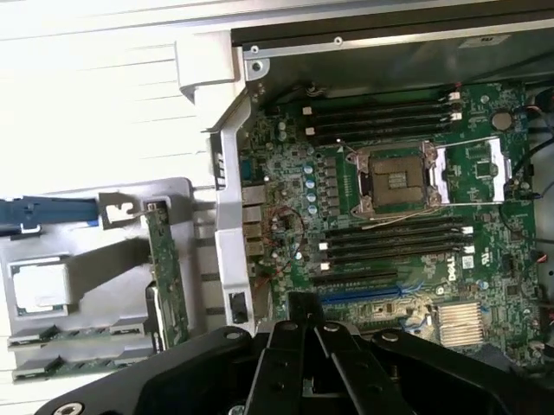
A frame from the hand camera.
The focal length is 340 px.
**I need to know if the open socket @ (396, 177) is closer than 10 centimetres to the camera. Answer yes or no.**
no

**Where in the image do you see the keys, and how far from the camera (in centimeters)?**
I can't see the keys here.

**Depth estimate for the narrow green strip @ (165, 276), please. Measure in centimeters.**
31.8 centimetres

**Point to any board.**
(289, 156)

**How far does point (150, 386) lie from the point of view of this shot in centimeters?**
8.0 centimetres

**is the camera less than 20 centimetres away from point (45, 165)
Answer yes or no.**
no

